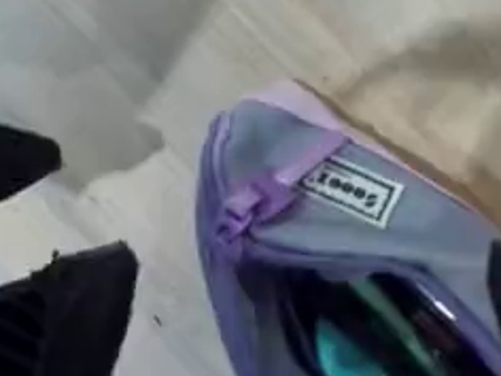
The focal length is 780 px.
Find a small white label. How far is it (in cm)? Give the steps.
Pixel: (342, 185)
Opposite edges: (313, 172), (393, 207)
Span in the image = √((393 - 313)² + (207 - 172)²) = 87 px
True span ≈ 3.2 cm
Distance = focal length × true span / span in the image = 780 × 3.2 / 87 = 28.7 cm
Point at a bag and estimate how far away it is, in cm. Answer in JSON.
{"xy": [342, 245], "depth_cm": 26.5}
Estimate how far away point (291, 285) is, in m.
0.314
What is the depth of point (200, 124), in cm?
35.5
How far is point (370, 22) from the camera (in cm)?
33.1
